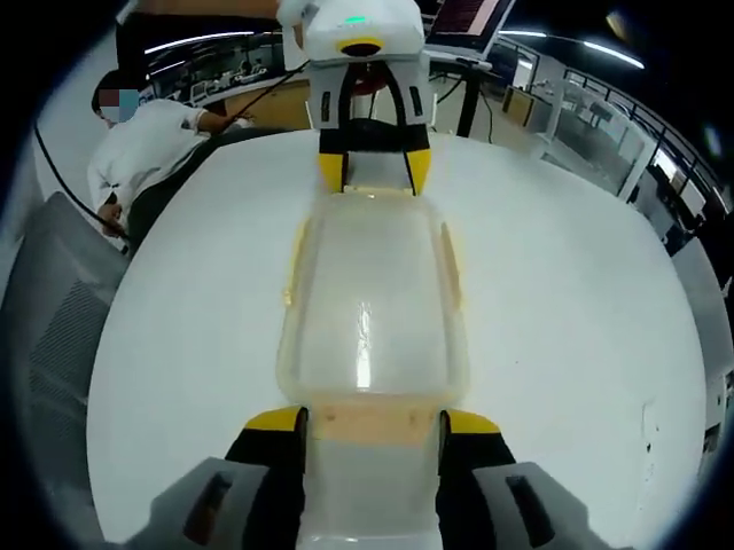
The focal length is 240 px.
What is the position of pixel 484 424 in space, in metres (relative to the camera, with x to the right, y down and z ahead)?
(0.049, 0.056, 0.083)

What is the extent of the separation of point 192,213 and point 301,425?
0.272 metres

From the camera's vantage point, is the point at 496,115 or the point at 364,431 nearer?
the point at 364,431

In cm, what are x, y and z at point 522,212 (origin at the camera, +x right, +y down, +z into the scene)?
(17.3, -9.0, 22.3)

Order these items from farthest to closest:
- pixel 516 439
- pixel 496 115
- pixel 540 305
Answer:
pixel 496 115
pixel 540 305
pixel 516 439

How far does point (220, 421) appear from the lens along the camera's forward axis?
0.116 meters

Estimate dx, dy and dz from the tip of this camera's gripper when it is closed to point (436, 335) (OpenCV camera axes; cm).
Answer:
(3.1, -2.8, 1.9)

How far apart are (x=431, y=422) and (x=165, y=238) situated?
312 mm

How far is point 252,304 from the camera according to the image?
0.160m

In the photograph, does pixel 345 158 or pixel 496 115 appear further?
pixel 496 115

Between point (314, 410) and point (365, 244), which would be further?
point (365, 244)

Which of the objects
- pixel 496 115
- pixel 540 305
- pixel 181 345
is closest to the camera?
pixel 181 345

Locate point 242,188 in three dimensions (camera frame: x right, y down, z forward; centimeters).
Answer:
(-15.0, -12.3, 24.0)

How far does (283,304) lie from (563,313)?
0.225 meters

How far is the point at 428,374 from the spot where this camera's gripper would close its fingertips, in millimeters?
25

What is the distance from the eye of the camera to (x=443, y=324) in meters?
0.150

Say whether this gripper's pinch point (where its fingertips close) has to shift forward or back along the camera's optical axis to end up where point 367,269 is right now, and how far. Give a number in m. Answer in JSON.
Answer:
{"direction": "forward", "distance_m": 0.044}

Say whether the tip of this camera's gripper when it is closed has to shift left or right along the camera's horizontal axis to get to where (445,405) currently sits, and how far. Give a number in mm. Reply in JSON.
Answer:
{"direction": "right", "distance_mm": 33}

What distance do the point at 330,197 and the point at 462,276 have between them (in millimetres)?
142

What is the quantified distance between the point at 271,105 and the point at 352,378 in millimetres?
1688

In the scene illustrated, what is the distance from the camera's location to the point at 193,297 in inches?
6.39

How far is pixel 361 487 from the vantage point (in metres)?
0.101

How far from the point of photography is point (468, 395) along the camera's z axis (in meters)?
0.128

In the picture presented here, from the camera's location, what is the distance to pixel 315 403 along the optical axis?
0.119 m

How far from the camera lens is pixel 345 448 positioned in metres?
0.113

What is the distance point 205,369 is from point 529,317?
238mm

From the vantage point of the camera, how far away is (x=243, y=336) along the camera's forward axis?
147mm
